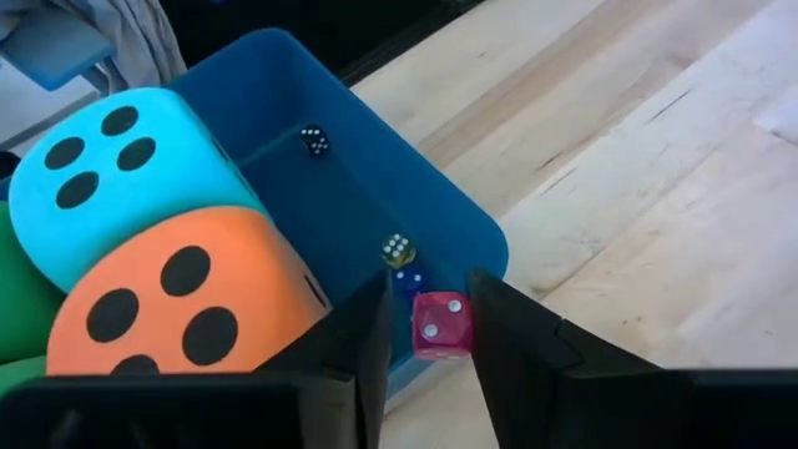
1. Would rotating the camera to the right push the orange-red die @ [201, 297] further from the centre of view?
yes
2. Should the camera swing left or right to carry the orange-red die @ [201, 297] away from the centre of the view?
right
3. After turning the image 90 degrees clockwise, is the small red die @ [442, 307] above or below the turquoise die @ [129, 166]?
below
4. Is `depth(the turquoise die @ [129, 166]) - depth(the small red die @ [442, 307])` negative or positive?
positive
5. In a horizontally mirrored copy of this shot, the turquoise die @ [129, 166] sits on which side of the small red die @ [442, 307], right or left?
right
